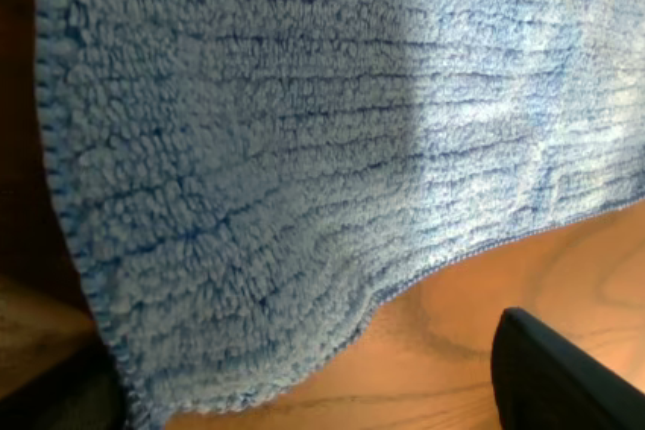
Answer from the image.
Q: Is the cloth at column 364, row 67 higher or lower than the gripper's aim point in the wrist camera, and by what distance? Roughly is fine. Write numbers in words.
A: Up: four centimetres.
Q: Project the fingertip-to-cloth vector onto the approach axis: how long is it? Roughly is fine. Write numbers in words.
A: Three centimetres.
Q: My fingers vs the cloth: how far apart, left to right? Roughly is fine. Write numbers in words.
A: Right: one centimetre.
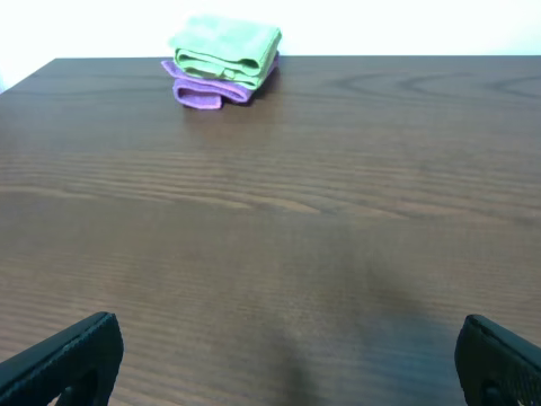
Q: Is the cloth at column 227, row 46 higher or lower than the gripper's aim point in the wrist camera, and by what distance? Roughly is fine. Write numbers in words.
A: Up: five centimetres.
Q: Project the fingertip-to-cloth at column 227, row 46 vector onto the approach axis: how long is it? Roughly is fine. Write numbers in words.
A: Forty-two centimetres.
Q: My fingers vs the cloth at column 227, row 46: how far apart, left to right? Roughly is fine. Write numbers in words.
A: Left: seven centimetres.
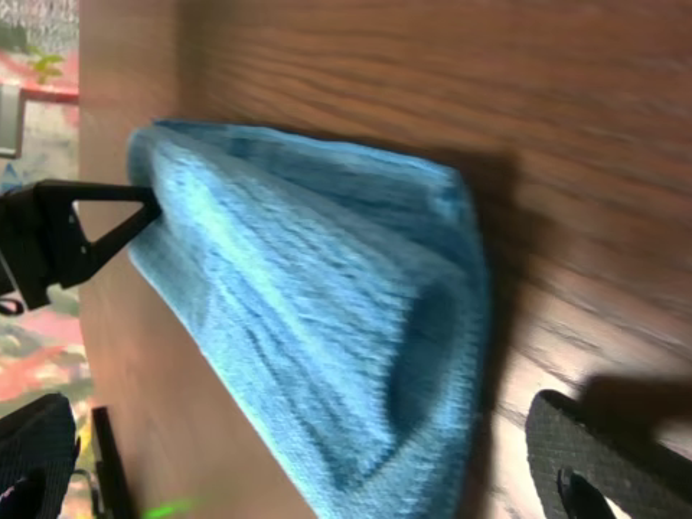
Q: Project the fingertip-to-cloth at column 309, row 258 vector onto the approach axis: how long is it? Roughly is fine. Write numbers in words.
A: Five centimetres.
